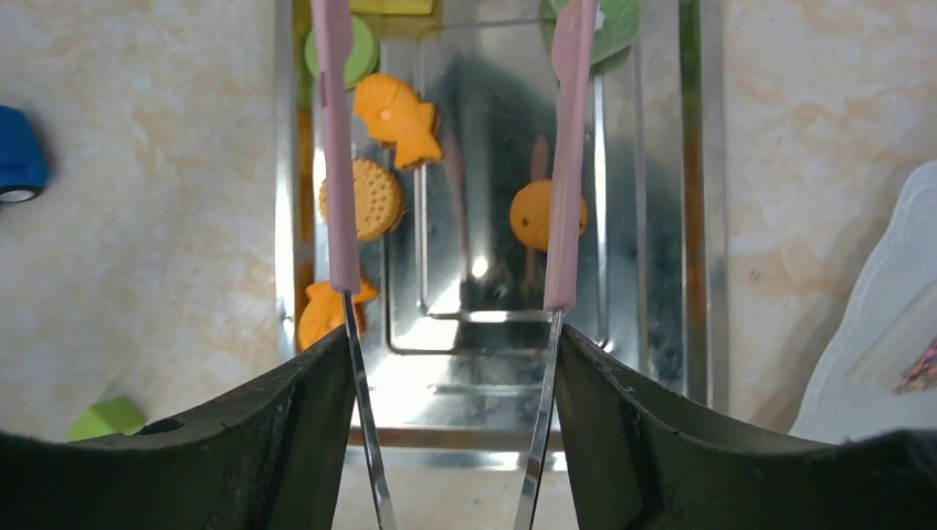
Sweeping across the image from its left edge, which of the orange pastry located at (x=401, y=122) or the blue toy car would the gripper draw level with first?
Answer: The blue toy car.
If this photo were printed on thin paper and viewed through the back against a light, would the blue toy car appear to the right or left of the orange pastry?
Answer: Right.
